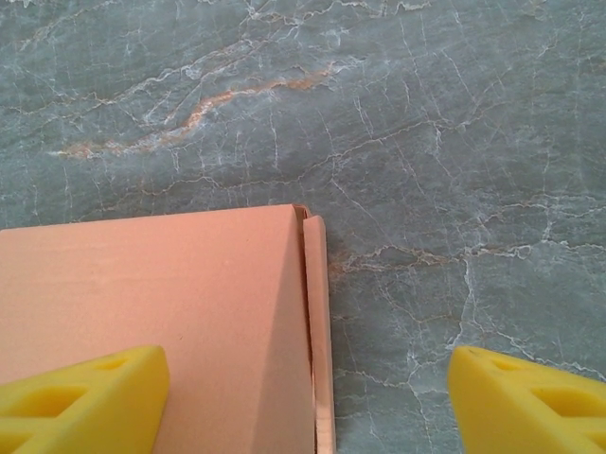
1. Fingertips to the matte paper box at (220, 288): how far? Report lengths in m. Roughly is fine. Just the number.
0.04
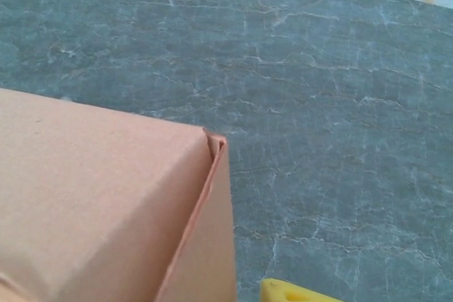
2. Fingertips to the paper box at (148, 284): how far? Report lengths in m. Roughly is fine. Just the number.
0.03
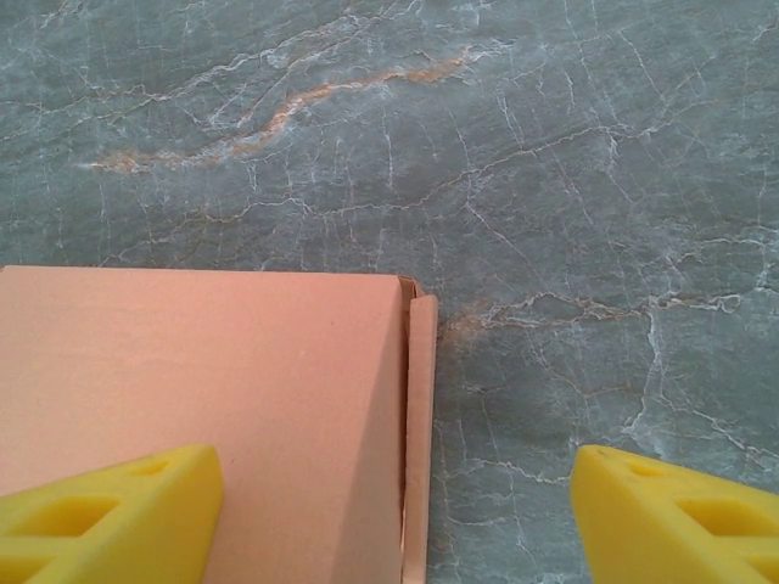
3. Fingertips to the matte paper box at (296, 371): how far? Report lengths in m. Roughly is fine. Just the number.
0.03
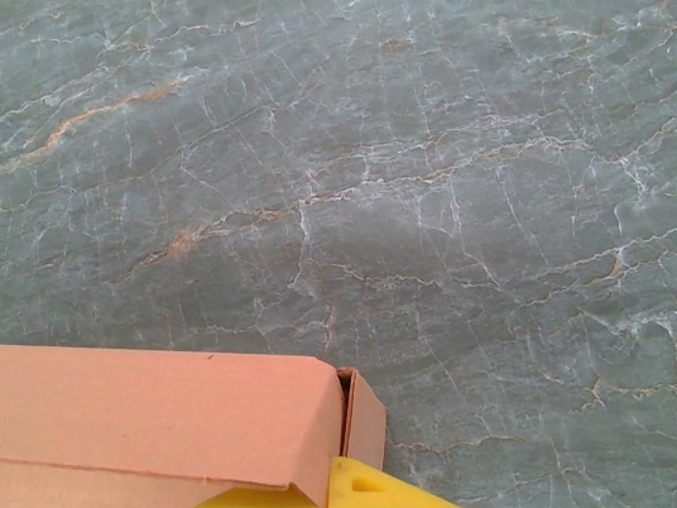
4. Fingertips to the matte paper box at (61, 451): how far? Report lengths in m. Roughly is fine. Just the number.
0.05
